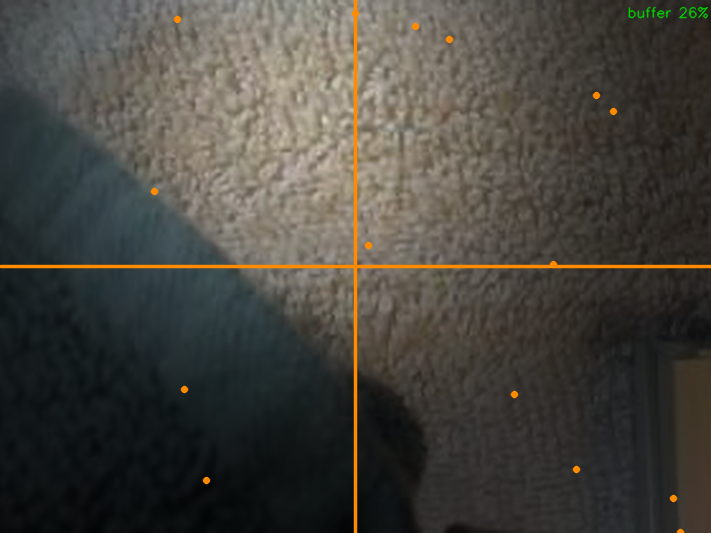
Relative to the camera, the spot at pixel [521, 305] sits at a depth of 24 centimeters.
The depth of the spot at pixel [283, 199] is 24 centimeters.
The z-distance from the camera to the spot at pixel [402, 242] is 24 centimeters.
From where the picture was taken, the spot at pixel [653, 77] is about 24 centimeters away.
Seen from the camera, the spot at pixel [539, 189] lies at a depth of 24 centimeters.
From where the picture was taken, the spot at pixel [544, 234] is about 24 centimeters away.
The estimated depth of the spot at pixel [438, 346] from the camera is 24 centimeters.
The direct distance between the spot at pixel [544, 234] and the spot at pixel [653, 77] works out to 3 centimeters.
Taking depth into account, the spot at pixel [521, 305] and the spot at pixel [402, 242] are 2 centimeters apart.
